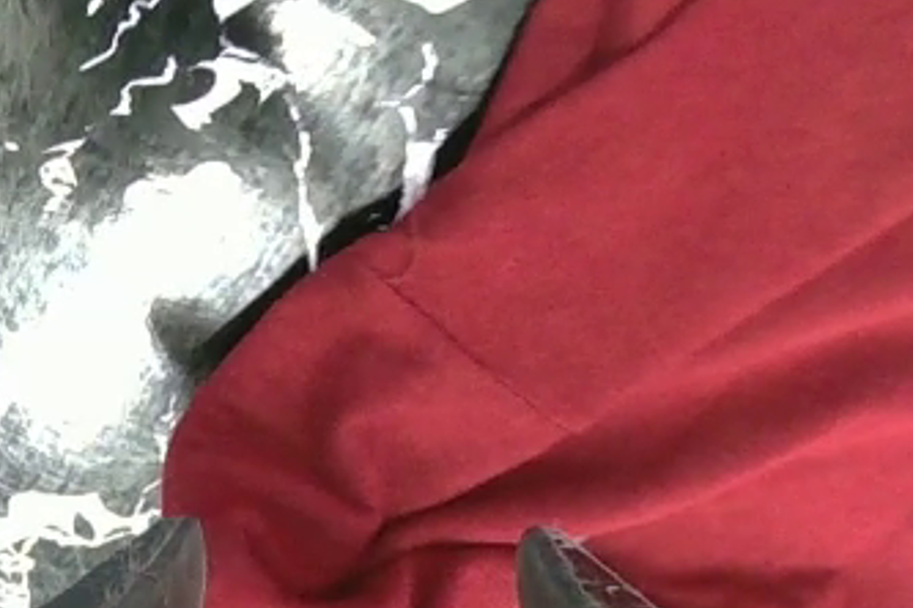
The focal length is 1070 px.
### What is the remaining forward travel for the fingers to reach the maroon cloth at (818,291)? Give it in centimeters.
Around 8.6cm.

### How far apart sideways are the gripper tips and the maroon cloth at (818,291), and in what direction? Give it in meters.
0.096m right.

